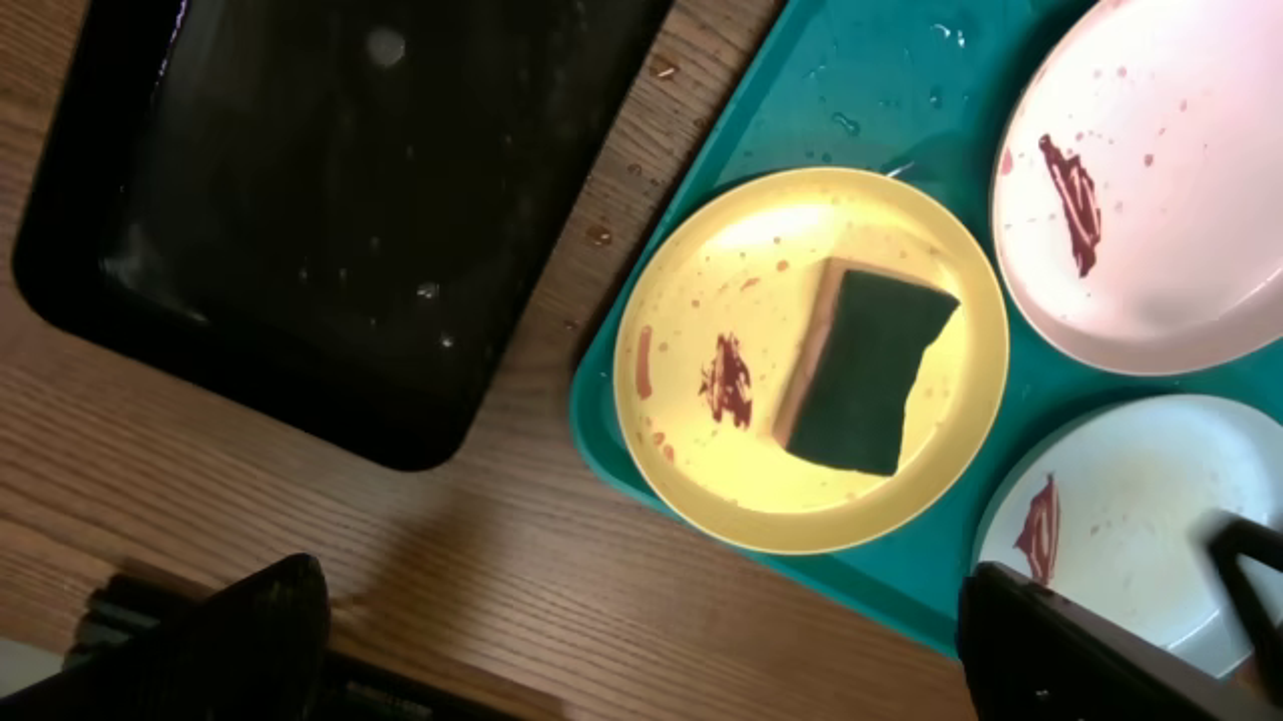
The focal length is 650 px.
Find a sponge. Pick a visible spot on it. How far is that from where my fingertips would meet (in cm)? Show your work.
Where the fingertips would meet: pixel (637, 593), depth ≈ 9.5 cm
Sponge: pixel (879, 319), depth ≈ 28.7 cm
Ahead = object depth - fingertip depth = 28.7 - 9.5 = 19.2 cm
Right of the fingertips ≈ 10.5 cm
Down from the fingertips ≈ -5.3 cm
Distance = sqrt(ahead^2 + right^2 + down^2) = sqrt(19.2^2 + 10.5^2 + (-5.3)^2) = 22.5 cm
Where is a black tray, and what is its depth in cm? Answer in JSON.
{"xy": [317, 161], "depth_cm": 28.4}
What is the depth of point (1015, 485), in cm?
34.0
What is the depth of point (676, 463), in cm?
33.0
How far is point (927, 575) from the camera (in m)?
0.358
